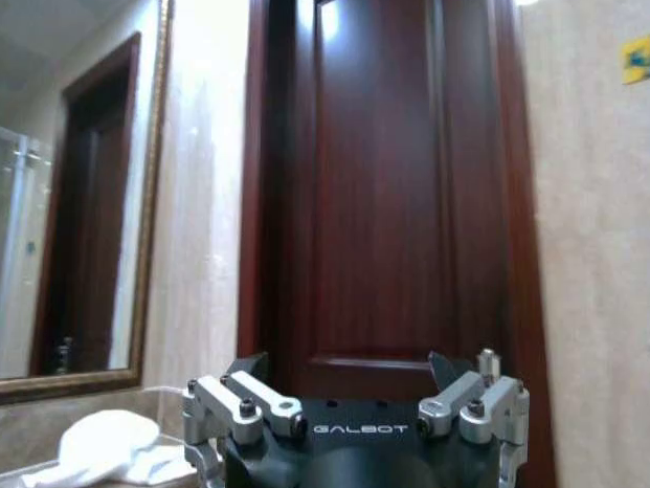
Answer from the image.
**Question:** I need to know: is the towel at (115,446) over 400 millimetres from the camera? (yes/no)
**Answer:** yes

**Question:** farther from camera: point (523,163) or the door at (381,193)? Use a full sentence.
**Answer:** Between point (523,163) and the door at (381,193), the object deeper in the scene is the door at (381,193).

**Question:** How far is the towel at (115,446) from the door at (381,193), in mm? Use a full sentence.
**Answer:** The straight-line distance between the towel at (115,446) and the door at (381,193) is 842 millimetres.

